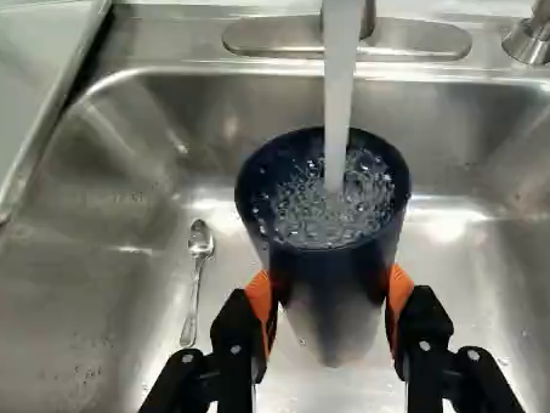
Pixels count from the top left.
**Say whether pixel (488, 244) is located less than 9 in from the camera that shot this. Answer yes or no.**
No

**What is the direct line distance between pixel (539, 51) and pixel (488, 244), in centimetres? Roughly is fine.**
Around 25 cm, point to point.

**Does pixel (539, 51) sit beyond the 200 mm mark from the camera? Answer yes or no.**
Yes

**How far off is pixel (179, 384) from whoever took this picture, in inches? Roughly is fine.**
The depth is 4 in.

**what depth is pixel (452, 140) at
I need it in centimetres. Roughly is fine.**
The camera is 33 cm from pixel (452, 140).

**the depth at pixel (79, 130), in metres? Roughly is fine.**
0.31 m from the camera.

